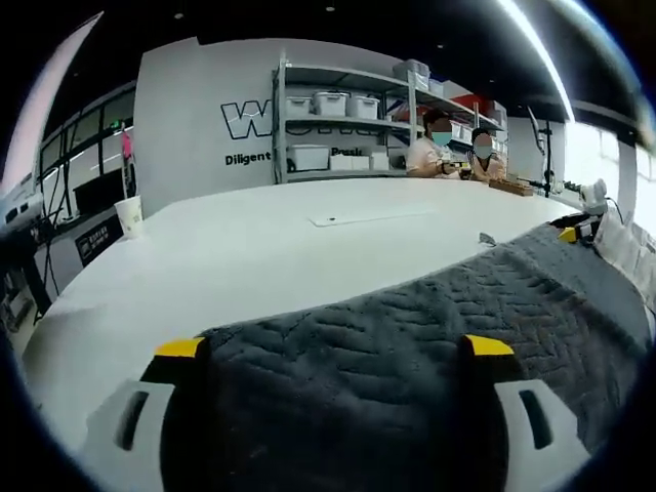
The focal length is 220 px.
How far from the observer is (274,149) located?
228.8 cm

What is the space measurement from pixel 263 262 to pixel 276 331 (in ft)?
0.361

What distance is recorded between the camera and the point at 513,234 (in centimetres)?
28.0

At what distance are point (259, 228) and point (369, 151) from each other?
2.776 metres

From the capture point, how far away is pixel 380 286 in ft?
0.572

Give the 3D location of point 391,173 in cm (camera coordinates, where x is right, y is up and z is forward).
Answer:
(69.2, 83.3, 238.4)

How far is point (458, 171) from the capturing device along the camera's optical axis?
4.142 feet

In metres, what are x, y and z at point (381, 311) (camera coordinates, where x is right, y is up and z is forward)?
(0.034, -0.045, 0.139)

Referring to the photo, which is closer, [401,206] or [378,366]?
[378,366]

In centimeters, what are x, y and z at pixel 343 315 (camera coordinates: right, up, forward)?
(0.8, -4.6, 13.7)

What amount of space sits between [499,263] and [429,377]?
0.176m

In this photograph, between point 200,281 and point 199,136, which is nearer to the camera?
point 200,281

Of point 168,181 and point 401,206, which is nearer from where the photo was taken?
point 401,206

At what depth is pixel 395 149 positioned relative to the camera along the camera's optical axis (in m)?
2.721

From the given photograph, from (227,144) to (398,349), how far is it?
260.6cm

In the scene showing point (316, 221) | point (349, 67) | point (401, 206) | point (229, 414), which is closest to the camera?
point (229, 414)

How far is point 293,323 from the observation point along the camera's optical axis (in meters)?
0.128

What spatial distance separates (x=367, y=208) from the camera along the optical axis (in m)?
0.413

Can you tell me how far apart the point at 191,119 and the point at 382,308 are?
268.2 centimetres

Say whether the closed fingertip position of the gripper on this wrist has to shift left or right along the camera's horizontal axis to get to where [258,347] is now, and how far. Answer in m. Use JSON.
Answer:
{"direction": "left", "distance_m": 0.038}

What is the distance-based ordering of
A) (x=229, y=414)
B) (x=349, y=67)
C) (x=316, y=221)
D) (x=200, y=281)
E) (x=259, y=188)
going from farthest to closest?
1. (x=349, y=67)
2. (x=259, y=188)
3. (x=316, y=221)
4. (x=200, y=281)
5. (x=229, y=414)

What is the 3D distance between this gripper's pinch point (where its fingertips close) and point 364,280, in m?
0.070

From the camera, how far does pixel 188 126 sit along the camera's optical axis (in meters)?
1.748

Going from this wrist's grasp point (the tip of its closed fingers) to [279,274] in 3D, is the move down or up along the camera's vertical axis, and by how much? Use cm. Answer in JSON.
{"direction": "up", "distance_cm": 2.3}

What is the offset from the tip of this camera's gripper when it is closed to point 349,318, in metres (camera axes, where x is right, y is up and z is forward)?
(0.014, 0.003, 0.010)

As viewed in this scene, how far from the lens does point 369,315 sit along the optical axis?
136 millimetres

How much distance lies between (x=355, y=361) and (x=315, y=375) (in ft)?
0.073
